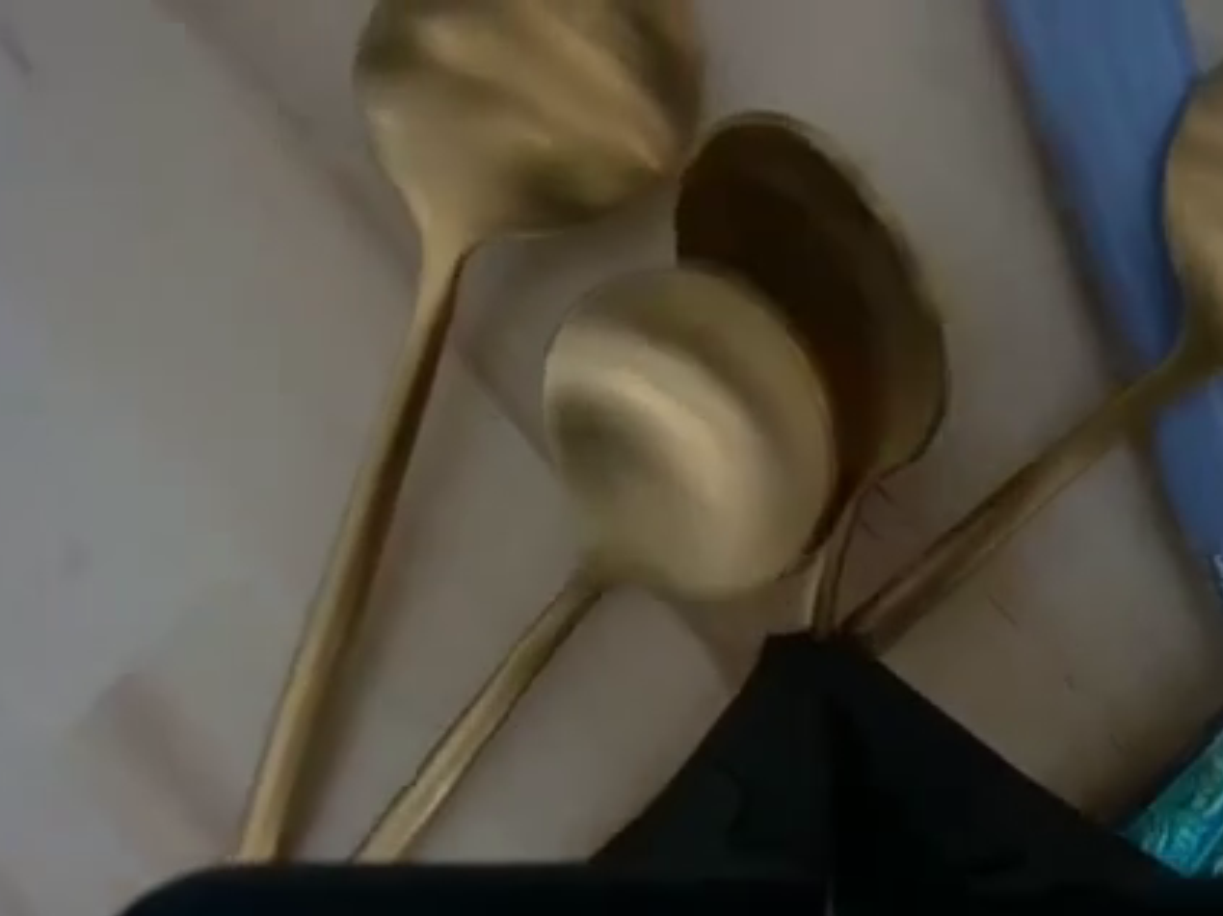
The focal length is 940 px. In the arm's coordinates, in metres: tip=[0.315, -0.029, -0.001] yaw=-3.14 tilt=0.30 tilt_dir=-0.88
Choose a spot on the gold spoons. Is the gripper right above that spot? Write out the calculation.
Gold spoons: at (695, 434)
Going straight down, the gripper lands at: (838, 674)
Gap right in the image ~ -0.011 m
Gap up in the image ~ 0.030 m
Image right, in the arm's axes = (cos(yaw), sin(yaw)) = (cos(-3.14), sin(-3.14)) = (-1.000, -0.002)
Image up, in the arm's axes = (-sin(yaw), cos(yaw)) = (0.002, -1.000)
Move = gap right * image right + gap up * image up = -0.011 * (-1.000, -0.002) + 0.030 * (0.002, -1.000) = (0.011, -0.030) m
Target = tip + move = (0.315, -0.029) + (0.011, -0.030) = (0.326, -0.059) m
Length of the move = sqrt(0.011**2 + (-0.030)**2) = 0.032 m
Lined up (within 0.02 m)? 0.032 >= 0.02, so no
